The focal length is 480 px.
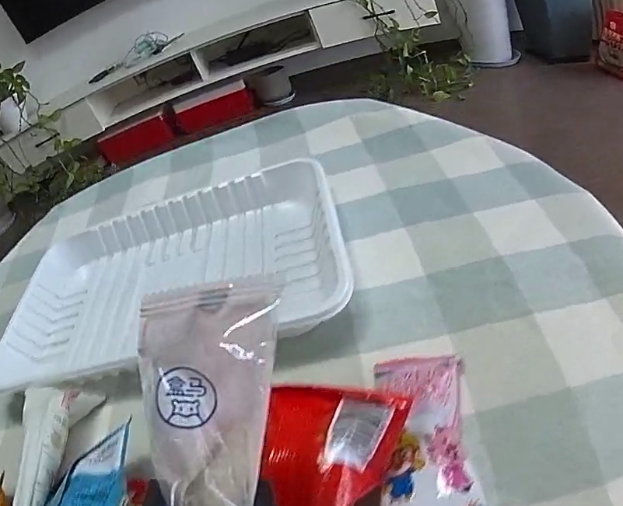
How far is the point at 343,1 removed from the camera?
5.497 feet

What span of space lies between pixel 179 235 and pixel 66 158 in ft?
5.80

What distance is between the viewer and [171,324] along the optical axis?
122 mm

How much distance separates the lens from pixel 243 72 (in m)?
1.96

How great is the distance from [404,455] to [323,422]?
4.1 cm

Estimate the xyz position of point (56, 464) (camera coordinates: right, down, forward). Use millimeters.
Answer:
(-136, 111, 210)

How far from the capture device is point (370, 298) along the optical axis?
11.37 inches

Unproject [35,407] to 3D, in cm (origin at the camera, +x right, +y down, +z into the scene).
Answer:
(-16.0, 8.6, 23.3)

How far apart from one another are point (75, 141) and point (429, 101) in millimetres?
1402

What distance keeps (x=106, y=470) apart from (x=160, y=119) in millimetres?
1979

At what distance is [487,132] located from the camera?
1.42 metres

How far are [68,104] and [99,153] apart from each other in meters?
0.31

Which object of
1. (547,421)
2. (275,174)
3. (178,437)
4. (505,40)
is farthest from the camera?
(505,40)

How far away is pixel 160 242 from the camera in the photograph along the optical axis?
408 millimetres

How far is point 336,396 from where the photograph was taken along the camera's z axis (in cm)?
18.2

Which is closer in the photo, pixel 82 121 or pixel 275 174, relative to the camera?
pixel 275 174

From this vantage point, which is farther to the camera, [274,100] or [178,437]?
[274,100]

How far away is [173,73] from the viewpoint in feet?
6.56

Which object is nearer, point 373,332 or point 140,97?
point 373,332

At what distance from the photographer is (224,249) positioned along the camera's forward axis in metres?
0.37

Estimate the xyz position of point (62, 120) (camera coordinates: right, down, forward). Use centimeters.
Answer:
(-100.0, -62.0, 178.2)

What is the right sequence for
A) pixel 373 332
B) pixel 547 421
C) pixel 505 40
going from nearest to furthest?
pixel 547 421 → pixel 373 332 → pixel 505 40

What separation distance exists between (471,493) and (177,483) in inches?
4.83
